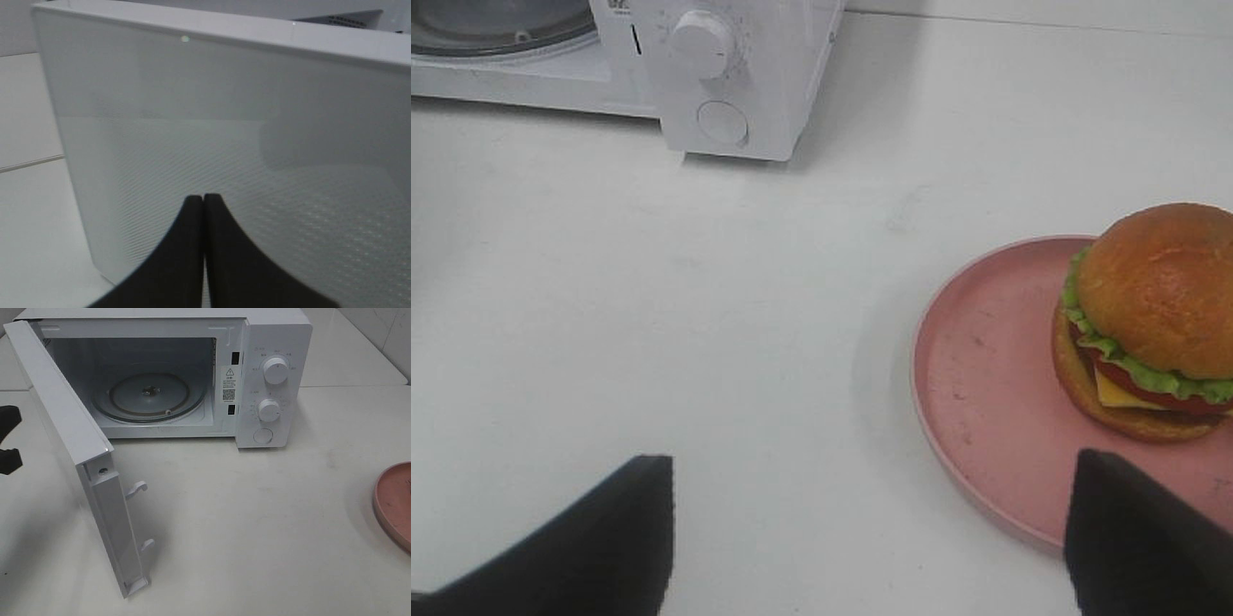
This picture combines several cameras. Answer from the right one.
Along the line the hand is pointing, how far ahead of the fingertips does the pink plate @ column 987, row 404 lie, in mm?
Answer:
roughly 260 mm
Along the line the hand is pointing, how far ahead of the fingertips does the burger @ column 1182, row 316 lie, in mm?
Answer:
roughly 212 mm
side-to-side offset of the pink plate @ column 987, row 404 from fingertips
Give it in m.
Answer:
right by 0.071 m
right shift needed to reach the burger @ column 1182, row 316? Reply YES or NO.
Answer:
YES
